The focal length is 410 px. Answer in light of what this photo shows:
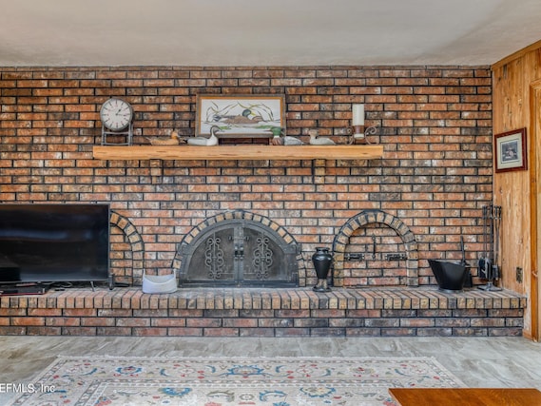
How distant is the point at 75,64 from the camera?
3.63 meters

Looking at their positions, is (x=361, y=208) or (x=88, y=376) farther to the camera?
(x=361, y=208)

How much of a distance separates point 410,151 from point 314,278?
1439mm

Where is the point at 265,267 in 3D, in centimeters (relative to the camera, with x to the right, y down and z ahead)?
(-4, 58, 373)

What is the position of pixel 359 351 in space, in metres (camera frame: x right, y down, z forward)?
(0.66, 1.10, 3.08)

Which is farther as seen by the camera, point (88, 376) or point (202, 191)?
point (202, 191)

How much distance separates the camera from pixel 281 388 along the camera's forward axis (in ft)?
7.97

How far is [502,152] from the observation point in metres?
3.67

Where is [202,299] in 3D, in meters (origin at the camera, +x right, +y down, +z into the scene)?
(-0.55, 0.79, 3.34)

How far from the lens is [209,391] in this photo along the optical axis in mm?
2379

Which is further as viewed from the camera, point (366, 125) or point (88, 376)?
point (366, 125)

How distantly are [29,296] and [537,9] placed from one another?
424cm

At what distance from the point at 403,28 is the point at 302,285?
2.22m

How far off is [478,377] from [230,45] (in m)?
2.90

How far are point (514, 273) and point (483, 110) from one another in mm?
1460

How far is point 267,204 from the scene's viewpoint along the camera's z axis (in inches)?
147

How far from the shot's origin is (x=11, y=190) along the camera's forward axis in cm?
366

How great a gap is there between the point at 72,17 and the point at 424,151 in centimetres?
302

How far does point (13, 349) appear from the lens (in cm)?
301

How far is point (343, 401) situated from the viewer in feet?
7.46

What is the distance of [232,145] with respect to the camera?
3.72 m
